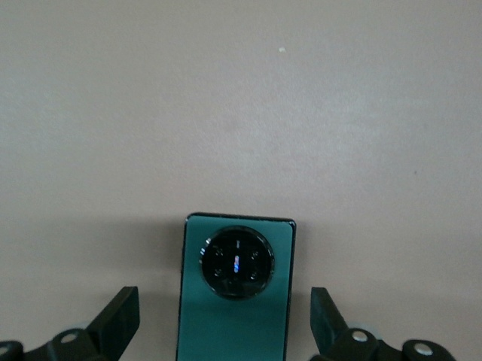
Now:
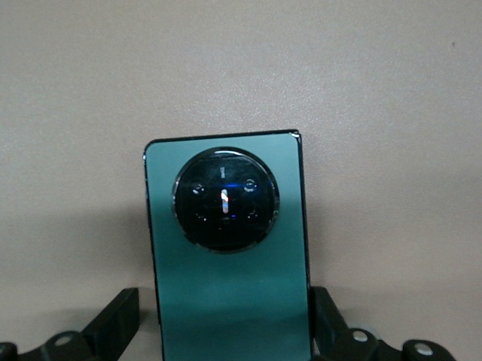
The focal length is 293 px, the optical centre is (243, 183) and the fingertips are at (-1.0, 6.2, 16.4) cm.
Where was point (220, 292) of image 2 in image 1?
[223, 325]
